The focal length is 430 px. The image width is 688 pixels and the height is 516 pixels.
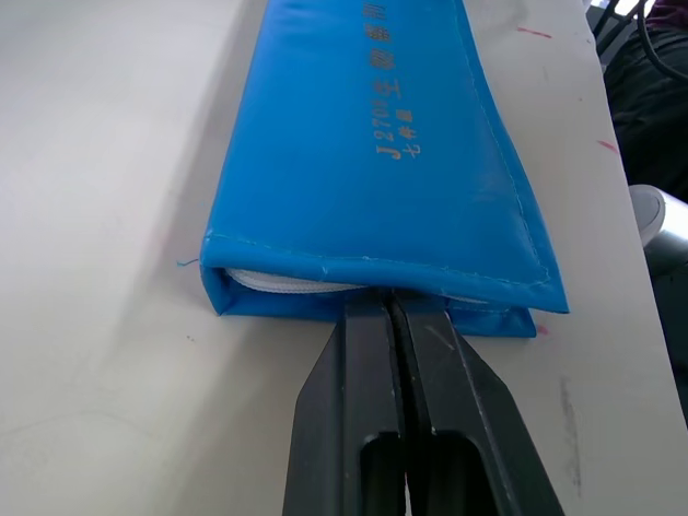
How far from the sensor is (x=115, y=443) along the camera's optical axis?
7.9cm

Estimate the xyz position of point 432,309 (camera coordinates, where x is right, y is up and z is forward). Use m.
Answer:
(0.017, -0.010, 0.082)

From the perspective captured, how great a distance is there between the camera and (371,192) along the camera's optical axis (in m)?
0.100

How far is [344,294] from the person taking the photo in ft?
0.329

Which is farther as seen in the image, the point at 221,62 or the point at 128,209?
the point at 221,62

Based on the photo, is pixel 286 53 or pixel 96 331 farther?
pixel 286 53

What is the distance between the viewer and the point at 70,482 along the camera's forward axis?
74mm

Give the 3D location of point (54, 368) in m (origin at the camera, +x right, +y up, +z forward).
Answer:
(-0.058, -0.022, 0.085)

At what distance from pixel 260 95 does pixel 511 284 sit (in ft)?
0.270

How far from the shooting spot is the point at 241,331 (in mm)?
97

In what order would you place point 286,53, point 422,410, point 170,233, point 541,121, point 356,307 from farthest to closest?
point 541,121, point 286,53, point 170,233, point 356,307, point 422,410

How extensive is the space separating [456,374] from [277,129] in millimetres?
76

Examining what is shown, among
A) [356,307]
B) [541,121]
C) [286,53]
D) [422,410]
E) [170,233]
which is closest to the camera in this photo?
[422,410]

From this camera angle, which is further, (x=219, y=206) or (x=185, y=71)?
(x=185, y=71)

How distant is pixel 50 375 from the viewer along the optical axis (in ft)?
0.276

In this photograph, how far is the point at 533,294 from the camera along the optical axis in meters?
0.089

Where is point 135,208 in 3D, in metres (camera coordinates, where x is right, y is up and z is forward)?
(-0.055, 0.013, 0.112)

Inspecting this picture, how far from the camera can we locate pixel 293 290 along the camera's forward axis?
88mm

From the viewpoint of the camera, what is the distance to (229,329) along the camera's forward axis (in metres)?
0.097

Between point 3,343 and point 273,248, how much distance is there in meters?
0.059

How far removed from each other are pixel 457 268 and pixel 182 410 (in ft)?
0.203

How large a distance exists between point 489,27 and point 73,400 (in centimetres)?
23.9

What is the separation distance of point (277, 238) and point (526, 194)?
0.070 meters
